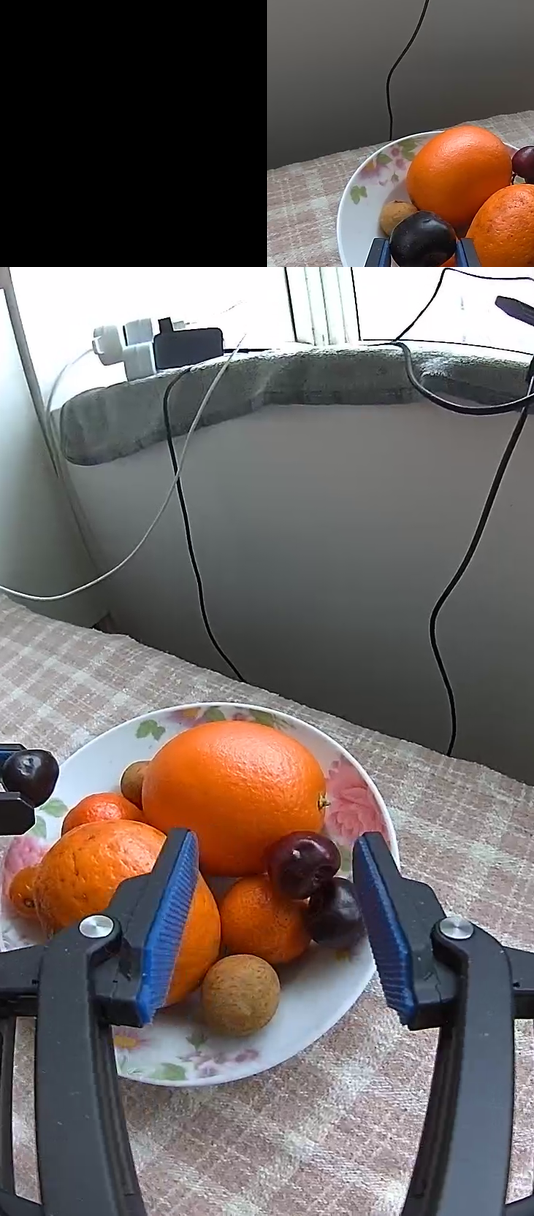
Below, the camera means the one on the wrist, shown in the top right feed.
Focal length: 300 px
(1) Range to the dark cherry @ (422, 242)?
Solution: 0.113 m
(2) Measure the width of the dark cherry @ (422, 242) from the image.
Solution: 0.026 m
